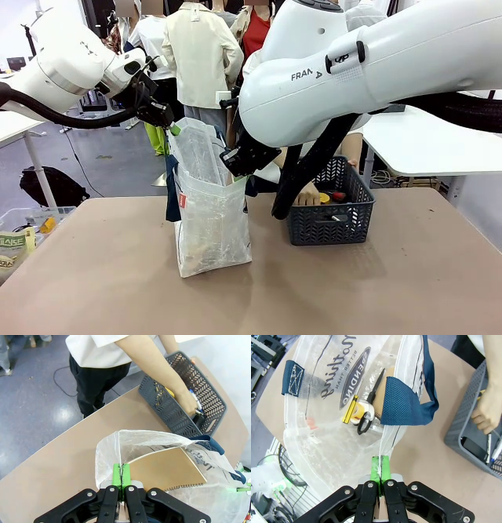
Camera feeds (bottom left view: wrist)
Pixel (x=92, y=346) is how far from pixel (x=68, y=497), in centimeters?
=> The direct distance between pixel (x=68, y=497) and pixel (x=92, y=346) works out to 48.5 cm.
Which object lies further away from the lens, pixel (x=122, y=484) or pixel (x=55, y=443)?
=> Comparing pixel (x=55, y=443) and pixel (x=122, y=484), the more distant object is pixel (x=55, y=443).
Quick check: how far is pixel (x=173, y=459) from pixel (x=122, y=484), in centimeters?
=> Measured in 3D, the distance from pixel (x=173, y=459) to pixel (x=122, y=484) is 11.0 cm.
